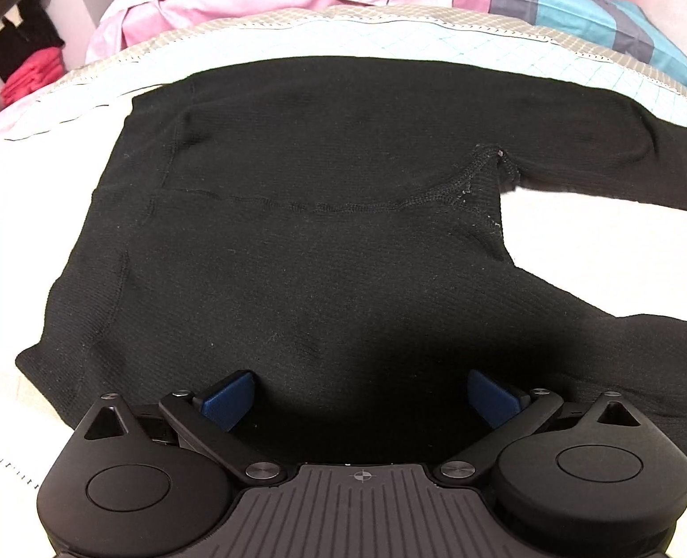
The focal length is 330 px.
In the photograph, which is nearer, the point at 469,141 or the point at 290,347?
the point at 290,347

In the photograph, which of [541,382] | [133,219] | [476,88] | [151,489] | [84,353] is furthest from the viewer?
[476,88]

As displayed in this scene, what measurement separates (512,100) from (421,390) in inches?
8.45

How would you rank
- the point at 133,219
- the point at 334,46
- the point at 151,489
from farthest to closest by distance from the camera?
the point at 334,46, the point at 133,219, the point at 151,489

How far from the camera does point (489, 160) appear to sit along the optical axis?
6.80 inches

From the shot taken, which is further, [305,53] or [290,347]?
[305,53]

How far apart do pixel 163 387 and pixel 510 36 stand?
0.405 meters

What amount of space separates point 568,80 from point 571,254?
0.646ft

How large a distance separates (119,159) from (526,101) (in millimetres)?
314

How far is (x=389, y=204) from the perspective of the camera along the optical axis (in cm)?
17.0

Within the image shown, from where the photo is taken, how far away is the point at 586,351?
0.113 meters

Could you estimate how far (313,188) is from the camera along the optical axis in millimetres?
177

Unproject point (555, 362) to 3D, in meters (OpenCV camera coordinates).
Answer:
(0.090, 0.034, 0.117)

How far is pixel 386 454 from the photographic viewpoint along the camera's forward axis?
119 millimetres

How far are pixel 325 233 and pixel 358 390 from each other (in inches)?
3.02

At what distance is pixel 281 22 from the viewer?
10.34 inches

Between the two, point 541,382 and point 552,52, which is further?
point 552,52

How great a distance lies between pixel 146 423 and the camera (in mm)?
80

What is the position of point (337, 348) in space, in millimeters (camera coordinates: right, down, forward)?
(-2, 29, 137)

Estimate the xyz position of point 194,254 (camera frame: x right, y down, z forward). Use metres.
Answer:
(-0.079, -0.013, 0.164)

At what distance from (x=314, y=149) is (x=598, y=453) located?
19.5cm

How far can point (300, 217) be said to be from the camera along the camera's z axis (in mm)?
169

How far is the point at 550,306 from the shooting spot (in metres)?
0.126
